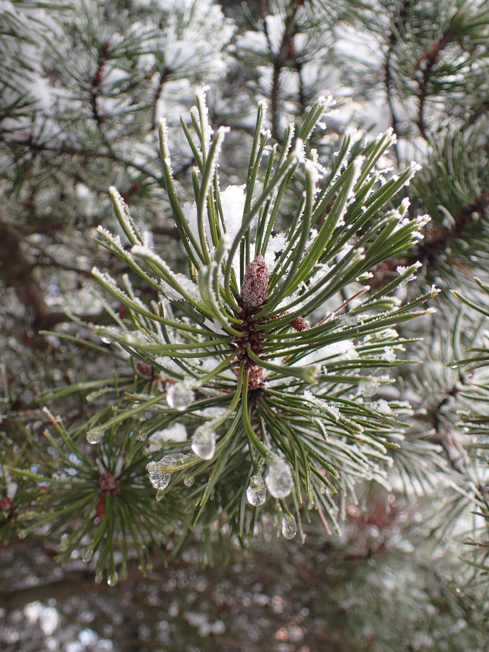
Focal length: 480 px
- How long would a straight line from the frosted pine sprig @ (269, 326) to the ice droplet @ (279, 478) be?
A. 7 centimeters
B. 5 centimeters
C. 2 centimeters
D. 4 centimeters
- D. 4 centimeters
- Distance of the ice droplet @ (279, 478) from the lens?
A. 9 centimeters
B. 6 centimeters
- A. 9 centimeters
- How long is the frosted pine sprig @ (269, 326) at its longest point?
A. 7 centimeters
B. 5 centimeters
C. 11 centimeters
- C. 11 centimeters
- 3 centimeters of clearance, enough for the frosted pine sprig @ (269, 326)?
A. Yes
B. No
- B. No
